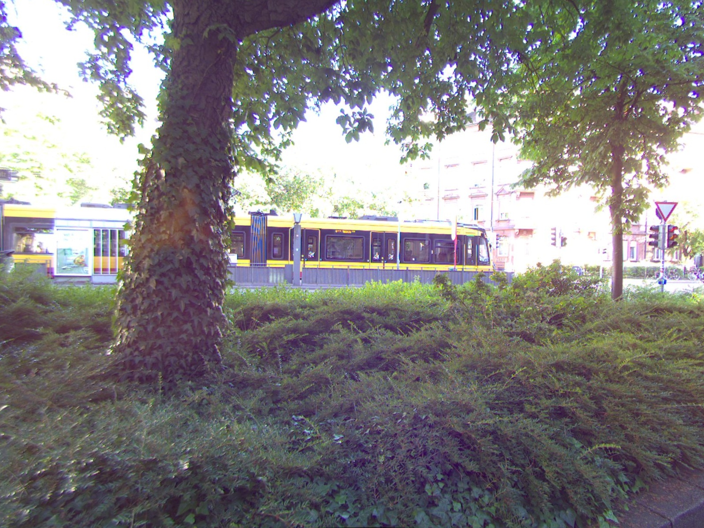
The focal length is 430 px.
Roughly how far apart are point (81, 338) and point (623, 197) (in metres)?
10.2

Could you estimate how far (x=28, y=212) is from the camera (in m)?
19.6

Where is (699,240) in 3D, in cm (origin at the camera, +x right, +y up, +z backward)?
(3433, 220, -4141)

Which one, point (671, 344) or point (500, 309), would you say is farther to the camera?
point (500, 309)

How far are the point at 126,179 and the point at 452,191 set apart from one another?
48.2 metres

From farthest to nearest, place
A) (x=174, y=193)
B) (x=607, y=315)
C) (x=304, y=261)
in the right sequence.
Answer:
1. (x=304, y=261)
2. (x=607, y=315)
3. (x=174, y=193)

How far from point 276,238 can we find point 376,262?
5556mm

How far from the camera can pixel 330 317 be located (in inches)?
200

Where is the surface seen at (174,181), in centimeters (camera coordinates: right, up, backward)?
(-133, 60, -333)

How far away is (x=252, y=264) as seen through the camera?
761 inches

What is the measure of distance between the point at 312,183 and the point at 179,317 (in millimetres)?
31685

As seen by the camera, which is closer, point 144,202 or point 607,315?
point 144,202

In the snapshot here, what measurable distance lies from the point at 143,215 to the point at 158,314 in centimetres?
73

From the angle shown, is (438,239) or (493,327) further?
(438,239)

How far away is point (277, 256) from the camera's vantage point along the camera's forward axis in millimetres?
21537

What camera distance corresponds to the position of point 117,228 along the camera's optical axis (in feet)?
11.7

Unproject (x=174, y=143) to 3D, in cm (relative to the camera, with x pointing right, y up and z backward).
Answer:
(-135, 88, -338)

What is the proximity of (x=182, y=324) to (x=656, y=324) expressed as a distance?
5574 mm

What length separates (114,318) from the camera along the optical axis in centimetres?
330

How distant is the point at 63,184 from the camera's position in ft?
115

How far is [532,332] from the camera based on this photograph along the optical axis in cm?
470

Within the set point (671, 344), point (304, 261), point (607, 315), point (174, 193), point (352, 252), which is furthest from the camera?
point (352, 252)

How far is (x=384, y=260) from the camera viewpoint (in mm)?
22633
